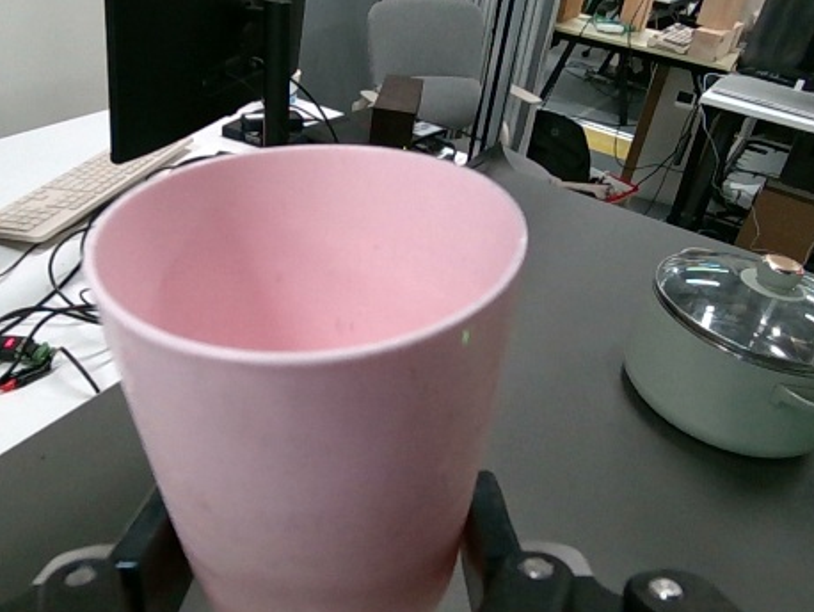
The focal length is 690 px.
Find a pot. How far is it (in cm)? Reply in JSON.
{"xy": [752, 356], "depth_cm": 68.4}
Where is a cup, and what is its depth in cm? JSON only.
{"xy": [306, 301], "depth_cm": 14.9}
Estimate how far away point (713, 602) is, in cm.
10.3
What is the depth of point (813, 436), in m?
0.715
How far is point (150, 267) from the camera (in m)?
0.123
